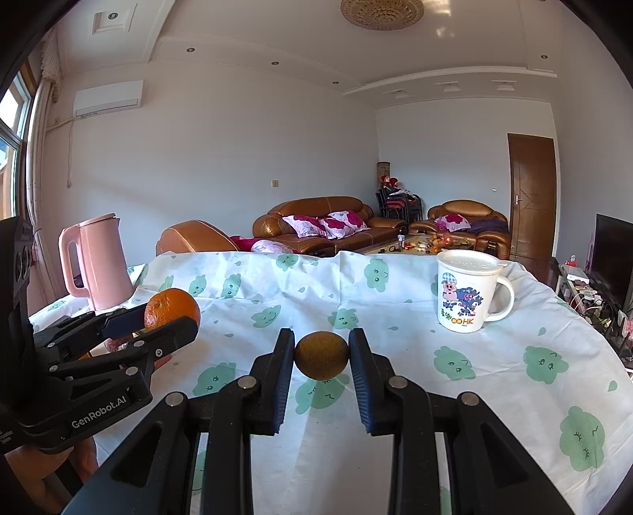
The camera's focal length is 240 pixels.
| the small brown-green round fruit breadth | 26 mm. |
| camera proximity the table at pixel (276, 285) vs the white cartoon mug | The white cartoon mug. |
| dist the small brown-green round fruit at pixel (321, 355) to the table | 357 mm. |
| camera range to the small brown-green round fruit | 109 mm. |
